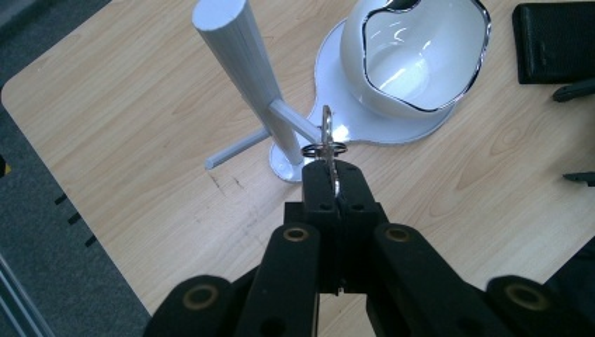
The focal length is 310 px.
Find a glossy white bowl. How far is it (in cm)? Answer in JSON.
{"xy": [414, 47], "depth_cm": 34.3}
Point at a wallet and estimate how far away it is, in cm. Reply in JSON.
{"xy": [552, 24], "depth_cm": 34.3}
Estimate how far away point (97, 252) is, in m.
0.98
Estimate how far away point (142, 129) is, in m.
0.37
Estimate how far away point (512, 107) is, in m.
0.35
